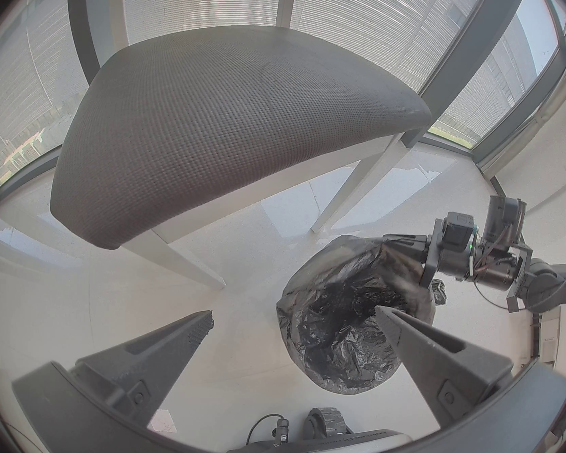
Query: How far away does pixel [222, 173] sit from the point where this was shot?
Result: ~7.2 cm
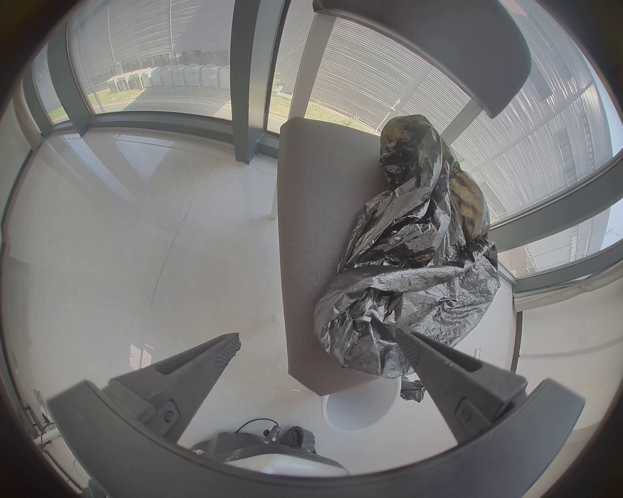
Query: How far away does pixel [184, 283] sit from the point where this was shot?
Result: ~47.8 cm
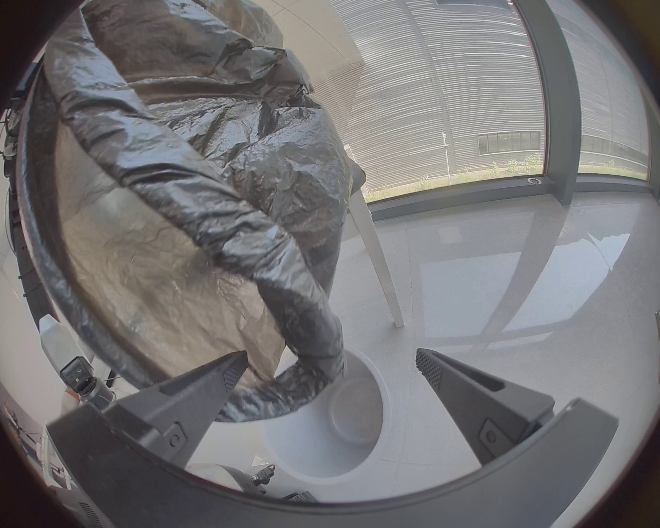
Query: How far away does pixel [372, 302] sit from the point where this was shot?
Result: ~57.5 cm
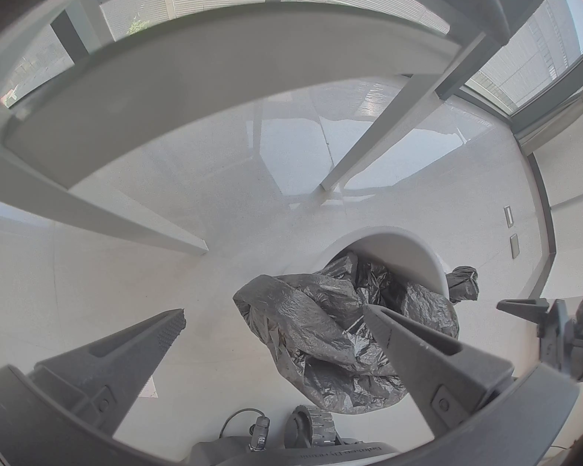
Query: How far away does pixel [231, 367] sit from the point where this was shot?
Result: ~36.0 cm
